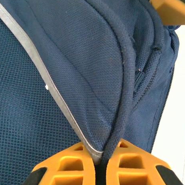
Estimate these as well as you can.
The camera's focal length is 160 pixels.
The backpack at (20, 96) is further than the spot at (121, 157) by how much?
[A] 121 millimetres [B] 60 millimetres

[B]

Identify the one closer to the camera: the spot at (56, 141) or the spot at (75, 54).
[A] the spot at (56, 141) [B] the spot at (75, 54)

[B]

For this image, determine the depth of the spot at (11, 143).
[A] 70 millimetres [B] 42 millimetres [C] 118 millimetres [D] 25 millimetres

[C]

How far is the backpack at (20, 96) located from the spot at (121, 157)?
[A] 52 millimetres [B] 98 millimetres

[B]

